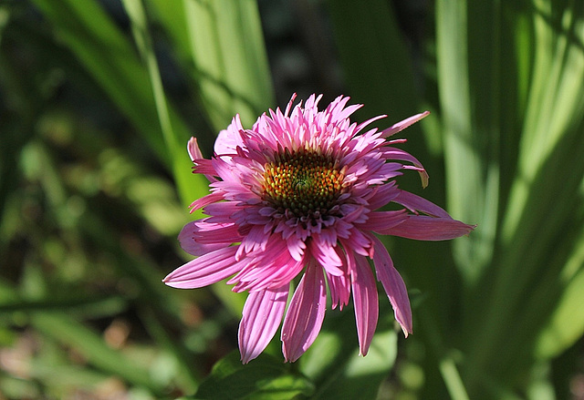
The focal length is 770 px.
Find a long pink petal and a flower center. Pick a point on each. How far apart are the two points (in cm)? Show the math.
Long pink petal: at (304, 313), depth ≈ 20.1 cm
Flower center: at (303, 182), depth ≈ 21.9 cm
Difference across the image ≈ 3.5 cm
Depth difference = 21.9 - 20.1 = 1.8 cm
Straight-line distance = √(difference across the image² + depth difference²) = √(3.5² + 1.8²) = 3.9 cm
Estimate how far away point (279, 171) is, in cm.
21.9
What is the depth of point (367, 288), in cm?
20.0
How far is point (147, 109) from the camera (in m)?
0.311
